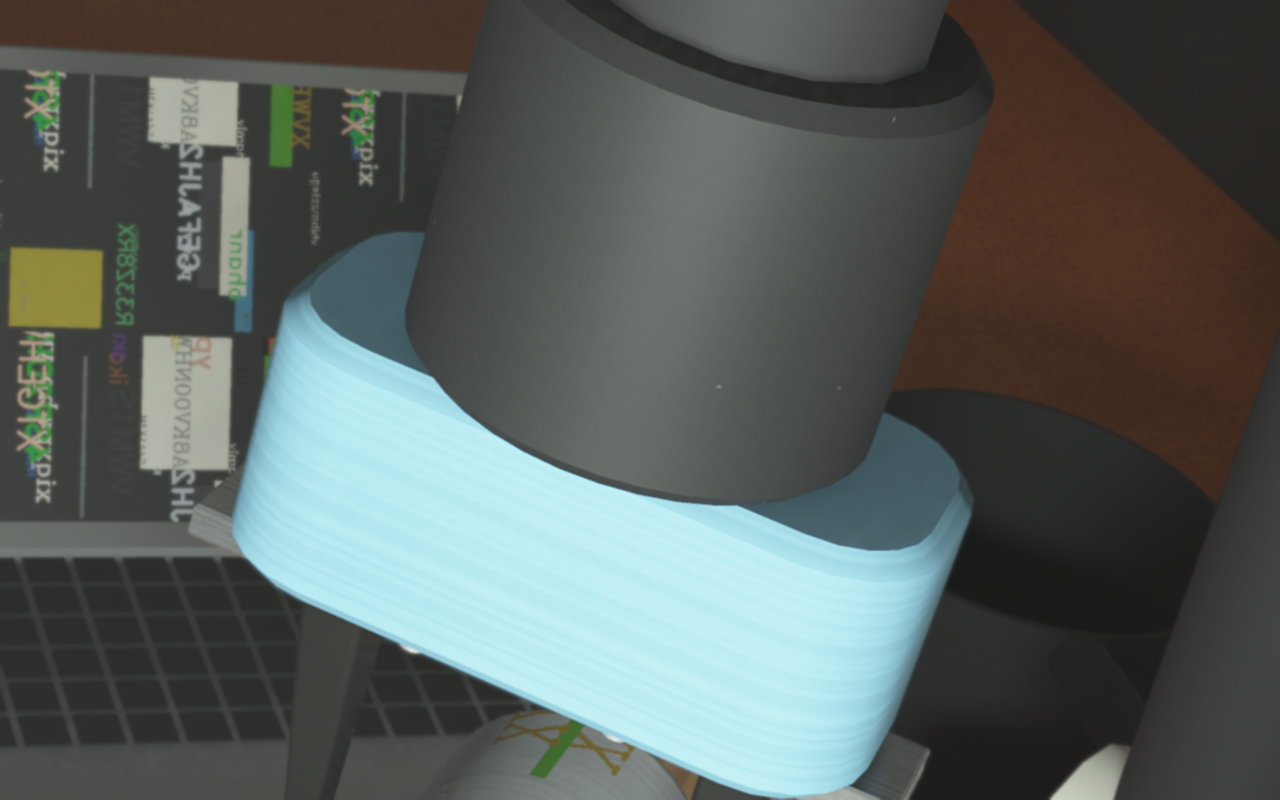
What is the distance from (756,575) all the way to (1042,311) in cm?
114.6

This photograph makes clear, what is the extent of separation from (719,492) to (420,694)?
0.728 metres

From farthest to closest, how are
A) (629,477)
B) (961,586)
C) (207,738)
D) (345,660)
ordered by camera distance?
(961,586), (207,738), (345,660), (629,477)

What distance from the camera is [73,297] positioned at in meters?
1.188

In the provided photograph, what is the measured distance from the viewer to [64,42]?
1.586m

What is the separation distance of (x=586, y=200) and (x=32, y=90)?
2.579 ft

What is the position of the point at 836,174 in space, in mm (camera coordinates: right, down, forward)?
(26, -30, 424)

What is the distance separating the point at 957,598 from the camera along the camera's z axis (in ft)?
3.761

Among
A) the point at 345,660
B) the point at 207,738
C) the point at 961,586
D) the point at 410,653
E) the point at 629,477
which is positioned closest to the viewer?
the point at 629,477

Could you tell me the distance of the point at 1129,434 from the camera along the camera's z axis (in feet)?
4.895

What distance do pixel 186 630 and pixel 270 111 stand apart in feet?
0.666

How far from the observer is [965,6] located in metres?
1.914

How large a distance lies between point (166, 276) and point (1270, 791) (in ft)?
1.765

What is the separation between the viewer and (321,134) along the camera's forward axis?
1225 mm

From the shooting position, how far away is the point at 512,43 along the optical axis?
0.435 meters

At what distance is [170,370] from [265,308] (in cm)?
4.4

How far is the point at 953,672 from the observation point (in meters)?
1.159

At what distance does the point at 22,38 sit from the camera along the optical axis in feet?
5.179

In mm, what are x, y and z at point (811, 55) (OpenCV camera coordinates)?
(23, -46, 426)

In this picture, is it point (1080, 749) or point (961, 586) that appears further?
point (961, 586)

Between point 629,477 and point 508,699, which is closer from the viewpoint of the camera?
point 629,477

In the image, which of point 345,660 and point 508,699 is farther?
point 508,699

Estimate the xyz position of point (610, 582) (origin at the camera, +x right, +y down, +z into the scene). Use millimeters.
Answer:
(-4, 26, 461)
